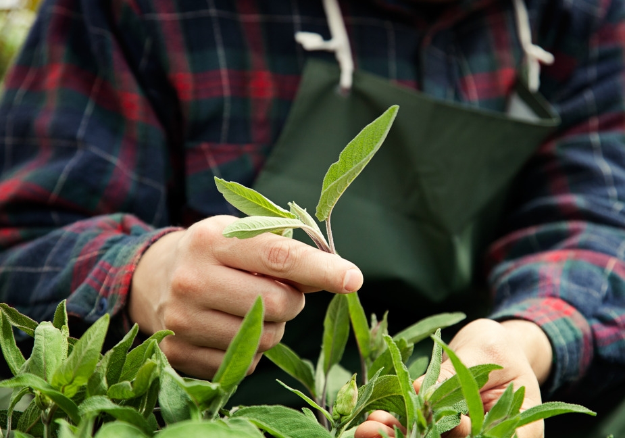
[INFO] the fuzzy sage leaf seen at <353, 161> longest visible dimension: 0.09 meters
[INFO] the fuzzy sage leaf seen at <353, 161> camera depth: 0.58 meters
